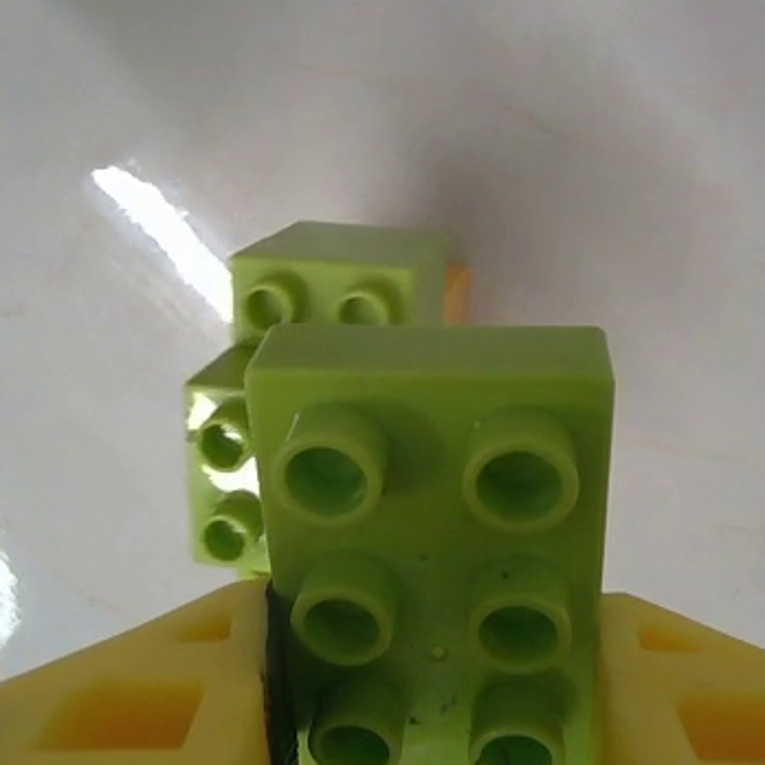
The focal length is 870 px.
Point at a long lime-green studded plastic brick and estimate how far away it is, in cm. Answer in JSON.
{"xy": [434, 456], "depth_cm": 7.7}
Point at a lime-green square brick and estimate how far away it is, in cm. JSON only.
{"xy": [223, 497], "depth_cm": 13.7}
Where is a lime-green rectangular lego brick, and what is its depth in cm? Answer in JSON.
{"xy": [315, 273], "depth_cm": 14.5}
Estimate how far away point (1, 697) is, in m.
0.07
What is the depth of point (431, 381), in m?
0.07
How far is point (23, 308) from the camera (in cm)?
24.5
